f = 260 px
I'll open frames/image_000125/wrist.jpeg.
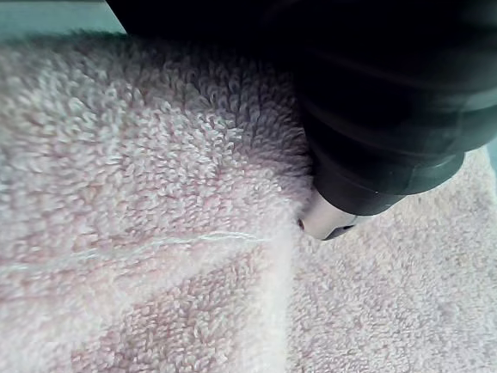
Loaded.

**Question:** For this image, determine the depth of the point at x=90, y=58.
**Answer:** 8.8 centimetres

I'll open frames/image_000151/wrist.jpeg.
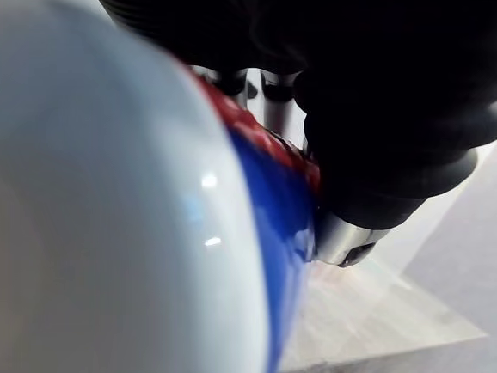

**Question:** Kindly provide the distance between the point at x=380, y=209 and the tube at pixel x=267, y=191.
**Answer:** 3.4 centimetres

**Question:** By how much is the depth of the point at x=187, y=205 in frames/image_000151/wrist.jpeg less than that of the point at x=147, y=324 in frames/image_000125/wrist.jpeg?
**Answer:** 2.9 centimetres

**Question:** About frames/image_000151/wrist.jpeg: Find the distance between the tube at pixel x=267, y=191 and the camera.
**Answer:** 5.8 centimetres

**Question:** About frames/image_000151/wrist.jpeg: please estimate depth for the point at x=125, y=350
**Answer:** 4.5 centimetres

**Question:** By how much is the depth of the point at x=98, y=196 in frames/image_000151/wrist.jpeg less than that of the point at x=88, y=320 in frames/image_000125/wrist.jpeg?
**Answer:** 2.4 centimetres

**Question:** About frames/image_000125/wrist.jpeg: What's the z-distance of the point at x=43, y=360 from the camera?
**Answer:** 8.4 centimetres

